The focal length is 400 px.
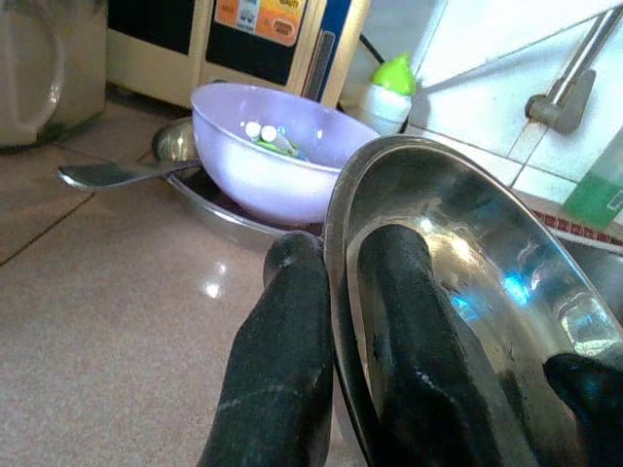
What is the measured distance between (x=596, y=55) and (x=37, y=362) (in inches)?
23.51

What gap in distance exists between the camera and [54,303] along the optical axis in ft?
0.56

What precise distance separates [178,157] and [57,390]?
0.506 ft

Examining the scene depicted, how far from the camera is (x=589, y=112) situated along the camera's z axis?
494 mm

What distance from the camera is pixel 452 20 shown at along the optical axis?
0.45 metres

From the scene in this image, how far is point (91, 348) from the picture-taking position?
0.521 feet

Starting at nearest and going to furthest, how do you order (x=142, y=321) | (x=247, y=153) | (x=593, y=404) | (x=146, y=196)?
1. (x=593, y=404)
2. (x=142, y=321)
3. (x=247, y=153)
4. (x=146, y=196)

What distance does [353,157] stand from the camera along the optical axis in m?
0.12

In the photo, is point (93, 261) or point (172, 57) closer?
point (93, 261)

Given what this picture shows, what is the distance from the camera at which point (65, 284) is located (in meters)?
0.18

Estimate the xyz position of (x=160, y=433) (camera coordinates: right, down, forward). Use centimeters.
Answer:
(-5.6, 7.2, 14.1)

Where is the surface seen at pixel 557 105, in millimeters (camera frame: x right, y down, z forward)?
(274, -145, 441)

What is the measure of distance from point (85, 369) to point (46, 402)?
0.02m

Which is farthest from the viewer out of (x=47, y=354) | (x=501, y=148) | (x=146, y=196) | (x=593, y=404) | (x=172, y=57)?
(x=501, y=148)

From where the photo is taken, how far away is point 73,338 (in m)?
0.16

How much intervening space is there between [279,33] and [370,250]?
277 mm

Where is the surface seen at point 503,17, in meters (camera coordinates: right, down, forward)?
(0.213, -0.244, 0.441)

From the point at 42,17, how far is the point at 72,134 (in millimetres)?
87

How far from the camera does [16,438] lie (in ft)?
0.42

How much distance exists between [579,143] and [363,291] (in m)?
0.57

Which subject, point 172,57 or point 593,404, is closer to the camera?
point 593,404

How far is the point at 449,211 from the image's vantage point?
0.17m

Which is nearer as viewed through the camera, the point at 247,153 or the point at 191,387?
the point at 191,387
